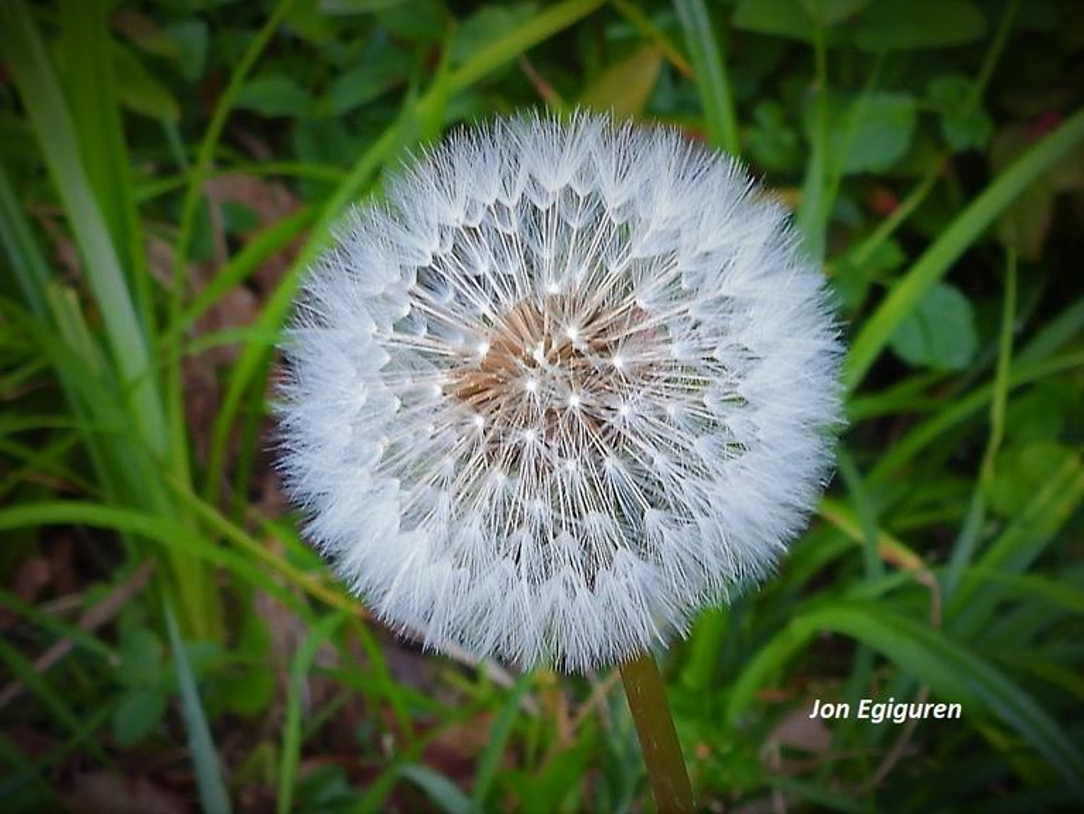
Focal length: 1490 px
In this picture, how far from the camera is the green leaf at 198,727? Round it. Tell me briefly.
Roughly 16 centimetres.
Do you think the broad green leaf at 939,331 or the spot at 328,355 is closer to the camera? Tell me briefly.
Pretty sure it's the spot at 328,355.
Which of the green grass blade at 992,443 and the spherical seed ball is the camera farther from? Tell me briefly.
The green grass blade lies farther out.
Work out which of the spot at 257,611 and the spot at 582,246 is closer to the camera. Tell me briefly.
Closer: the spot at 582,246
Quick one: depth of the spot at 197,396? Round it. Tell me briefly.
It's 21 centimetres away.
need distance the green grass blade at 992,443 to the spherical seed ball at 560,390
Round it. Tell me briefly.
~7 centimetres
